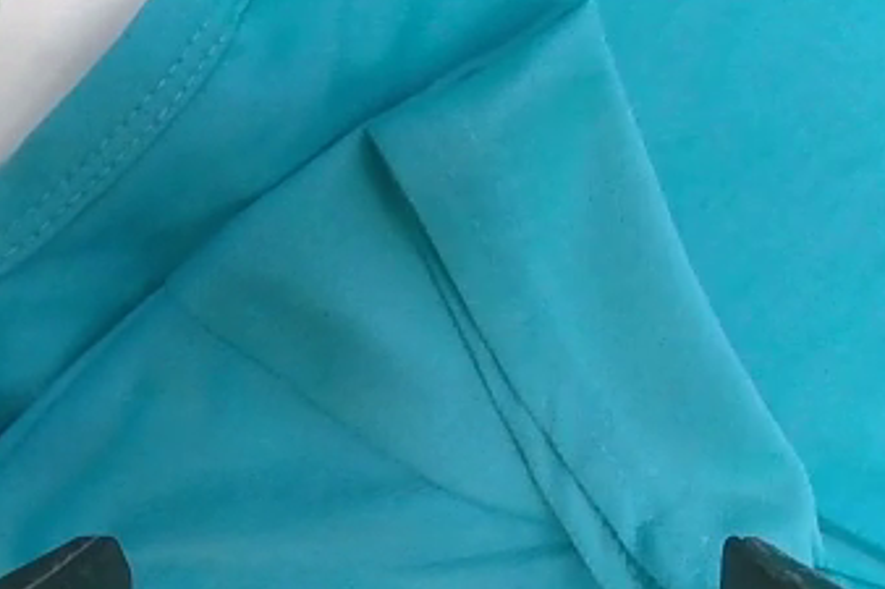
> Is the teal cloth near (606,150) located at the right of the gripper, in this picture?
yep
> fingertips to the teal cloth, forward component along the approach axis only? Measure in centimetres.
8.8
